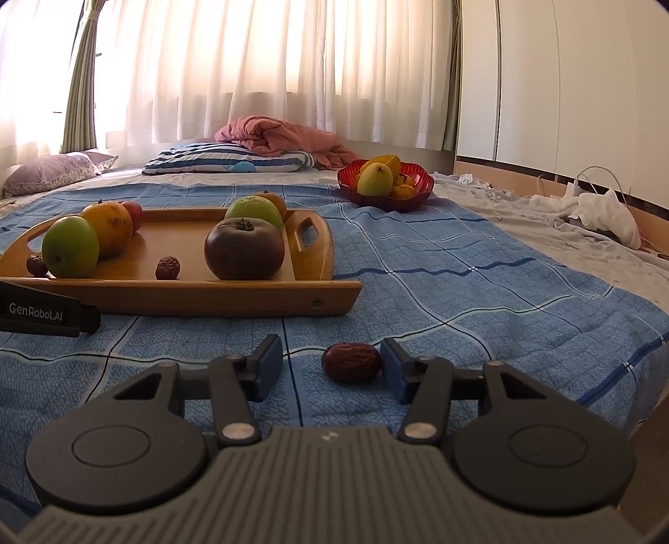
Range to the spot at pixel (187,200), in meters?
About 0.556 meters.
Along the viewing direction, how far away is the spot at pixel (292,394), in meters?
About 0.138 meters.
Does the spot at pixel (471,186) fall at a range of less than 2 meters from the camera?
Yes.
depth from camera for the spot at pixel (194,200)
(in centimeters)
About 56.2 centimeters.
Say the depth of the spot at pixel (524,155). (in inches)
About 43.2 inches.
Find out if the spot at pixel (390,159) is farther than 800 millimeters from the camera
No.
